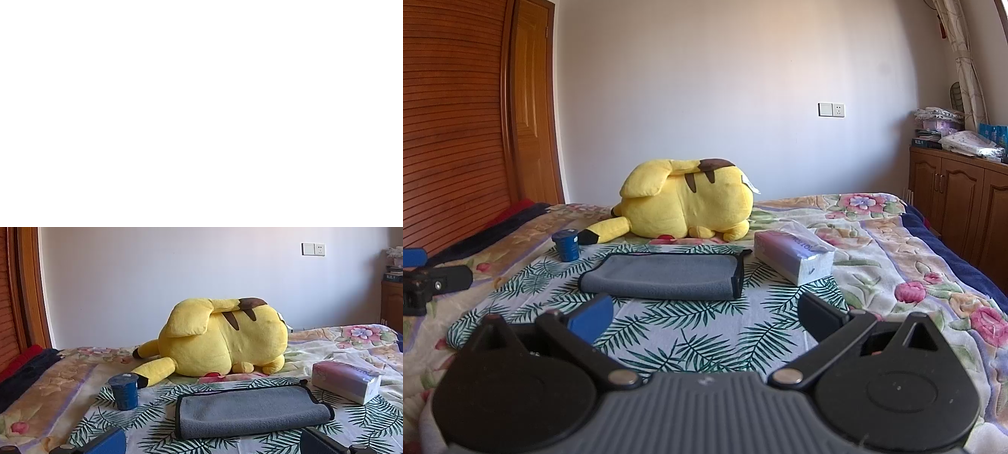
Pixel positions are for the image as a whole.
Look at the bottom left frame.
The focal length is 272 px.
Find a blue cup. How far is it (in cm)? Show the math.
Pixel: (123, 392)
Endpoints: (122, 373), (122, 409)
Apparent span = 409 − 373 = 36 px
Physical span ≈ 7.8 cm
Distance from the camera = focal length × physical span ÷ apparent span = 272 × 7.8 ÷ 36 = 58.9 cm
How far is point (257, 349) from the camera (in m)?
0.758
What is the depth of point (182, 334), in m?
0.704
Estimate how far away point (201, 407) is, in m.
0.533
